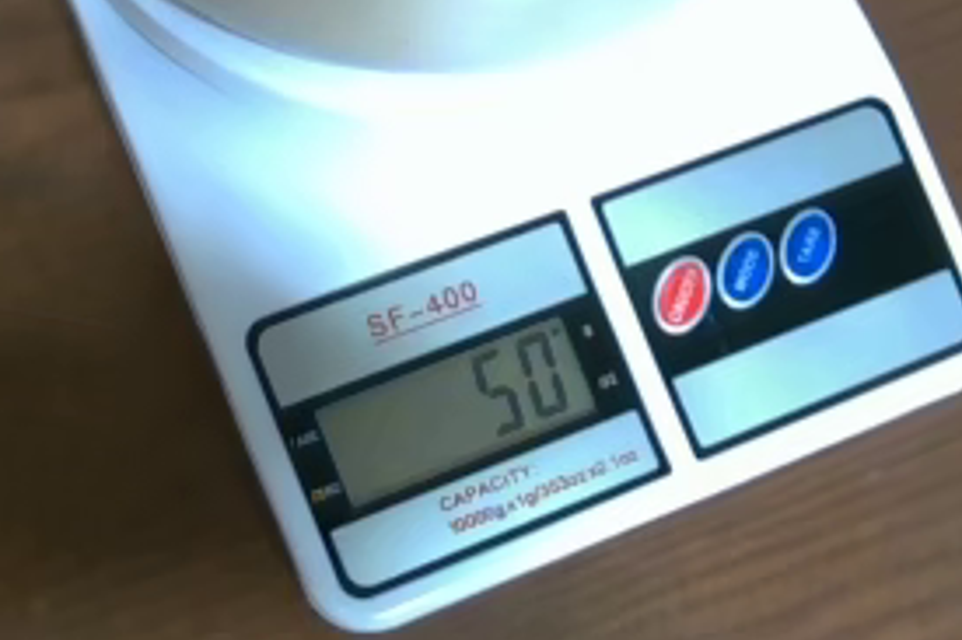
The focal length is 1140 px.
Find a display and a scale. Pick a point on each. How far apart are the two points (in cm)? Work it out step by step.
Display: pixel (498, 393), depth: about 21.7 cm
Scale: pixel (585, 281), depth: about 22.1 cm
Gap in the image plane: about 2.8 cm
Depth gap = 22.1 - 21.7 = 0.4 cm
Total distance = sqrt(gap in the image plane^2 + depth gap^2) = sqrt(2.8^2 + 0.4^2) = 2.8 cm
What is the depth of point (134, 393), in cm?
23.0
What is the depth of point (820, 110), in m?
0.230
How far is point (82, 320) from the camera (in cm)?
23.3
